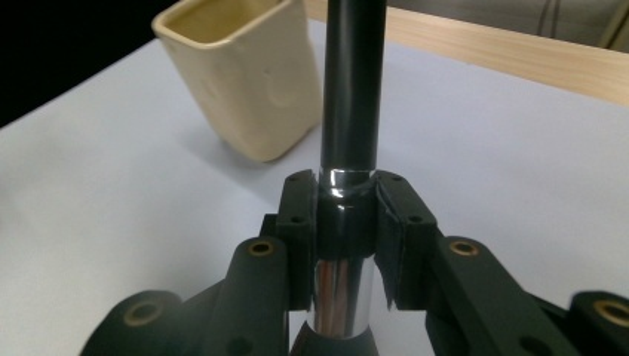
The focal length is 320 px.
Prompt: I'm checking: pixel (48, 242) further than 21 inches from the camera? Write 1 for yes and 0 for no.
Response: 0

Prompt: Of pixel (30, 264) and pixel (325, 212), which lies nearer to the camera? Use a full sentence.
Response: When pixel (30, 264) and pixel (325, 212) are compared by distance to the camera, the closer is pixel (325, 212).

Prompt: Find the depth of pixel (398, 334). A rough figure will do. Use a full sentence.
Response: In camera coordinates, pixel (398, 334) has a depth of 7 inches.

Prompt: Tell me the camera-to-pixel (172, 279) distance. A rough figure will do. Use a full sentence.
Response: Pixel (172, 279) sits 8 inches from the camera.

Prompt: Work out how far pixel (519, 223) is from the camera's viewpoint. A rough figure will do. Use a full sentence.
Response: From where the picture was taken, pixel (519, 223) is about 8 inches away.

